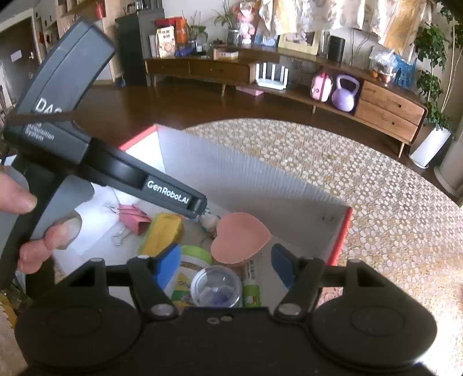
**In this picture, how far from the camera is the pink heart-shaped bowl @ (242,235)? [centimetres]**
24.3

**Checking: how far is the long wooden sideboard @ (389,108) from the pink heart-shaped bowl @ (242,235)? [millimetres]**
1499

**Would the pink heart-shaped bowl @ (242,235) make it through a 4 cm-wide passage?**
no

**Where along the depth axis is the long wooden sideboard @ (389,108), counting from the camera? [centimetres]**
105.9

